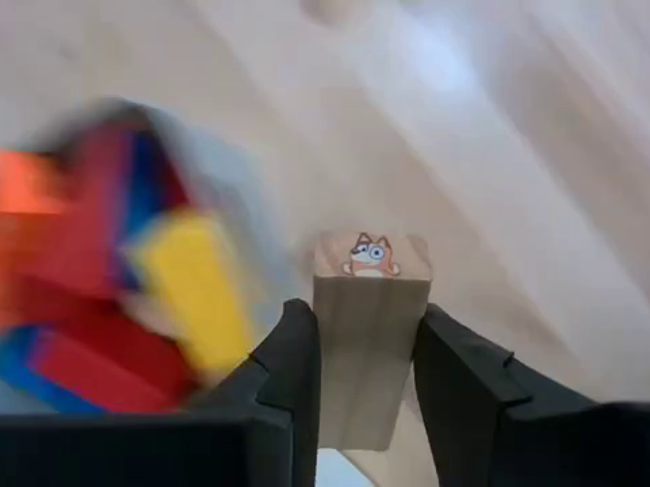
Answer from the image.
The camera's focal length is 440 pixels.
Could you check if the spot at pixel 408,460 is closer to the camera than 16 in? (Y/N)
Y
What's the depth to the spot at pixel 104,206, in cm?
about 17.7 cm
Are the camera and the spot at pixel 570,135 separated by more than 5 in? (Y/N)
Y
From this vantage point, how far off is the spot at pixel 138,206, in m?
about 0.187 m
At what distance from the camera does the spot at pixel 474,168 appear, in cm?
about 21.3 cm
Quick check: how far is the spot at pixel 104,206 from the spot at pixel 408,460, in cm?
about 21.0 cm
